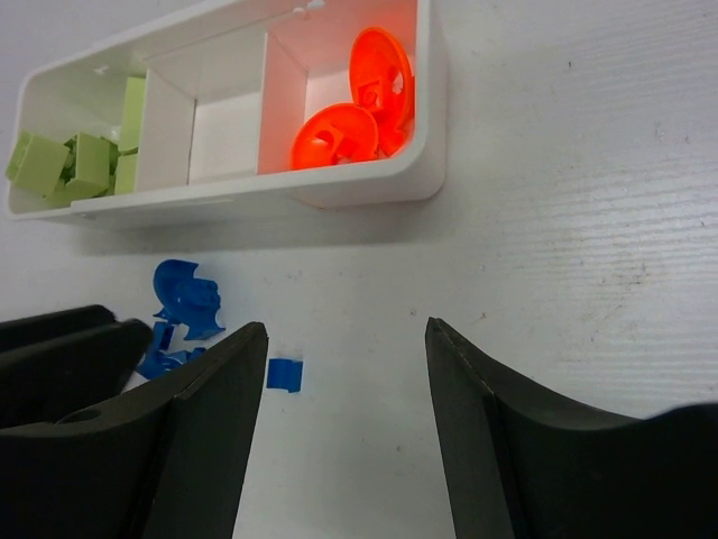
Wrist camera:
- I need to know if the surface at (562, 49) is closer than 30 cm to the camera. Format: JSON
- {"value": true}
- I need to know if the surface at (583, 225) is closer than 10 cm to the camera. Format: JSON
- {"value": false}
- I need to know if the surface at (237, 352) is closer than 20 cm to the camera. Format: JSON
- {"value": true}
- I need to know if the surface at (627, 48) is closer than 40 cm to the camera. Format: JSON
- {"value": true}
- I need to know if the surface at (36, 206) is closer than 70 cm to the camera. Format: JSON
- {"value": true}
- I need to know if the surface at (239, 45) is closer than 53 cm to the camera. Format: JSON
- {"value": true}
- Can you tell how far the surface at (62, 357) is from the camera, in centimeters? Format: JSON
- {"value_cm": 16.2}
- In three-dimensional space, how far apart are the surface at (239, 45) and the surface at (36, 206), in centimeters? Format: JSON
- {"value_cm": 17.1}
